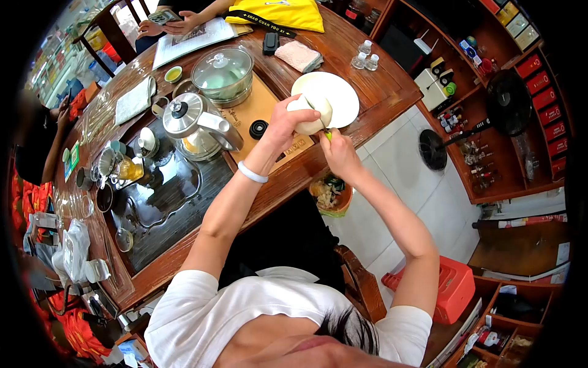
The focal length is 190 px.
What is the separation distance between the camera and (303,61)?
46.0 cm

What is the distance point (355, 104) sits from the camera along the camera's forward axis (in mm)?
436

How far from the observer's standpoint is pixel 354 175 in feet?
1.052

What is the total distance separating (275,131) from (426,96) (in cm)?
150.8

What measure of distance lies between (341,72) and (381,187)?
39.7 centimetres

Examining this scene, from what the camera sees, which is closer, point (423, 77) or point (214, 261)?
point (214, 261)

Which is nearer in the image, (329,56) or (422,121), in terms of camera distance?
(329,56)

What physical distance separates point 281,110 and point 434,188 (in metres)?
1.450

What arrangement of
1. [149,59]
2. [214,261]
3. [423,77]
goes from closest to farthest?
[214,261] → [149,59] → [423,77]

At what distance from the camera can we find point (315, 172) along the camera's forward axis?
440mm

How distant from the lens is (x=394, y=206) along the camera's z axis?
0.290 meters

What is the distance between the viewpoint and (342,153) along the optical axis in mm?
318

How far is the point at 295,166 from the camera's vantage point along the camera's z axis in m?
0.435

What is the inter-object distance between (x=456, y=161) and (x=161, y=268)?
1.950m

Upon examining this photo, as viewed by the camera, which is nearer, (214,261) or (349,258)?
(214,261)

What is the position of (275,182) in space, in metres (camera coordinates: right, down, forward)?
(-0.038, -0.002, 0.421)

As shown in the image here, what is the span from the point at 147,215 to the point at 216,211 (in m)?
0.289

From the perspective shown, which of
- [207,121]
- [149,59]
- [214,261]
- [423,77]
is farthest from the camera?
[423,77]

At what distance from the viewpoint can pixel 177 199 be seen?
42.3cm

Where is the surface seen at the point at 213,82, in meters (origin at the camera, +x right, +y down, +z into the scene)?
(-0.217, -0.277, 0.428)

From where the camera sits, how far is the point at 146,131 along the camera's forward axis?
38.3 cm

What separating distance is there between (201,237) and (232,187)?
10.8 cm

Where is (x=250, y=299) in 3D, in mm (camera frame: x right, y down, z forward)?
(-60, 165, 227)
